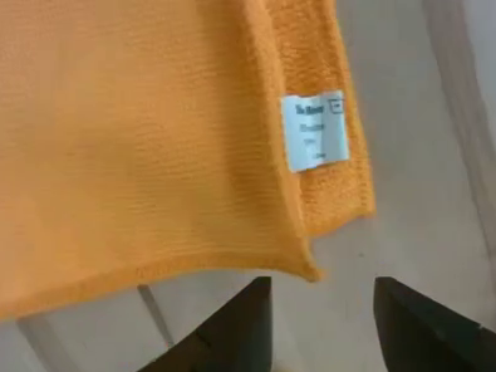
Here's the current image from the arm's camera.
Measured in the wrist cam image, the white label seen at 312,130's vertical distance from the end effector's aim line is 4 cm up.
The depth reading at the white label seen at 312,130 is 13 cm.
